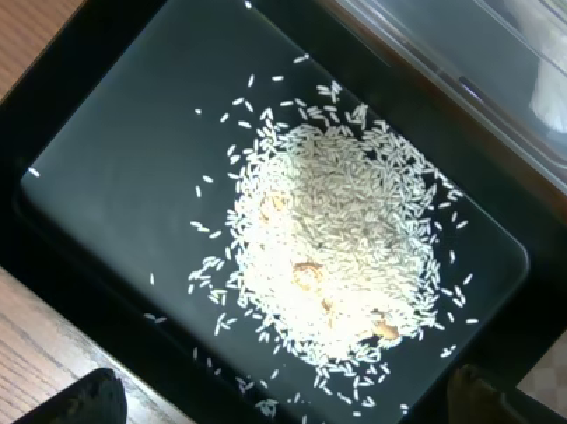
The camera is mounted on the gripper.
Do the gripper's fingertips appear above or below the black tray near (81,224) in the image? Below.
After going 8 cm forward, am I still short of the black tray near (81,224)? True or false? True.
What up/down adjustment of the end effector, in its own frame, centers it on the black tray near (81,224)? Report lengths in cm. 3.3 down
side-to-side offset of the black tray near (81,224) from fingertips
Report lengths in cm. 10.8 to the left
